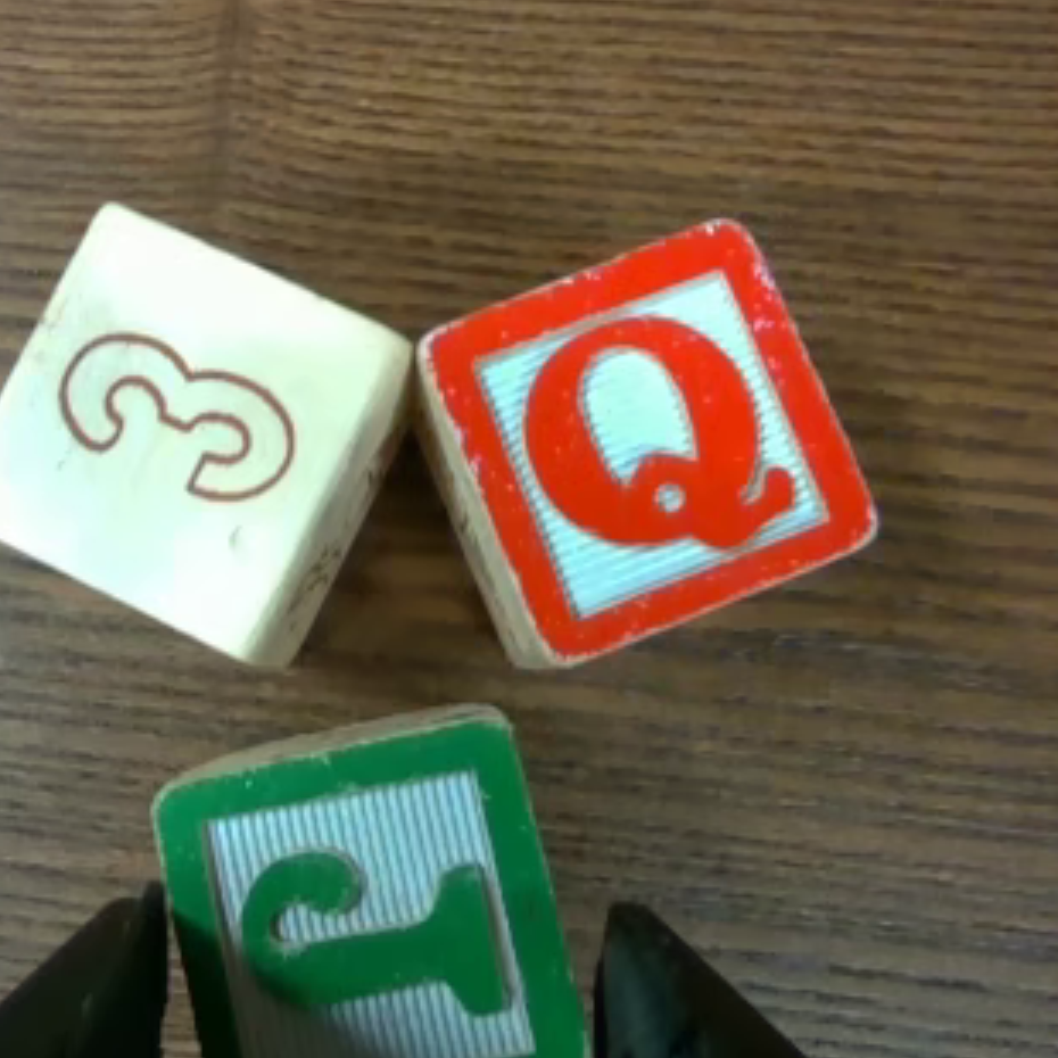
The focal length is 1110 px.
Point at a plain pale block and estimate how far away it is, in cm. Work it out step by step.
Position in the image: (192, 431)
Edges: (111, 595), (271, 275)
Size in pixels = √((271 − 111)² + (595 − 275)²) = 358 px
True size ≈ 3.0 cm
Distance = focal length × true size ÷ size in pixels = 1110 × 3.0 ÷ 358 = 9.3 cm
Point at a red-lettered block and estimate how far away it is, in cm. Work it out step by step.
Position in the image: (646, 469)
Edges: (570, 279), (703, 612)
Size in pixels = √((703 − 570)² + (612 − 279)²) = 359 px
True size ≈ 2.9 cm
Distance = focal length × true size ÷ size in pixels = 1110 × 2.9 ÷ 359 = 9.0 cm
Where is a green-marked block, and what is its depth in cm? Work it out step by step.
Position in the image: (360, 878)
Edges: (184, 971), (551, 890)
Size in pixels = √((551 − 184)² + (971 − 890)²) = 376 px
True size ≈ 2.9 cm
Distance = focal length × true size ÷ size in pixels = 1110 × 2.9 ÷ 376 = 8.6 cm
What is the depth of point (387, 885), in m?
0.09
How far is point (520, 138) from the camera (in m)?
0.12
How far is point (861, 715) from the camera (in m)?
0.12
